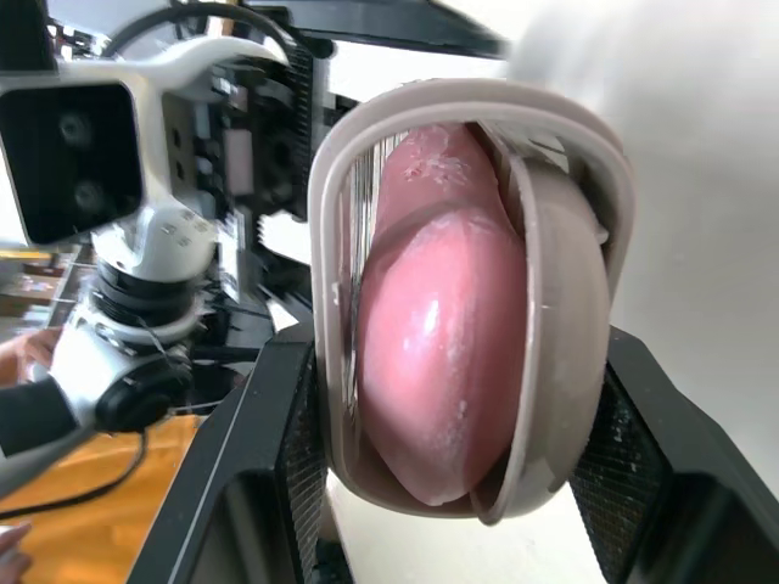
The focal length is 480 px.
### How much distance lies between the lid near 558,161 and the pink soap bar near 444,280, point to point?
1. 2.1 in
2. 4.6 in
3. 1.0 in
3

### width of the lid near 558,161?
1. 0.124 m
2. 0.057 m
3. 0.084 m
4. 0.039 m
4

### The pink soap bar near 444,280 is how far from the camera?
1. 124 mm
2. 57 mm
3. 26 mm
2

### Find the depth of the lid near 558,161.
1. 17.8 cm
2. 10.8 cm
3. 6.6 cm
3

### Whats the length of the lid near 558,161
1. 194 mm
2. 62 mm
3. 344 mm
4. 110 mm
2

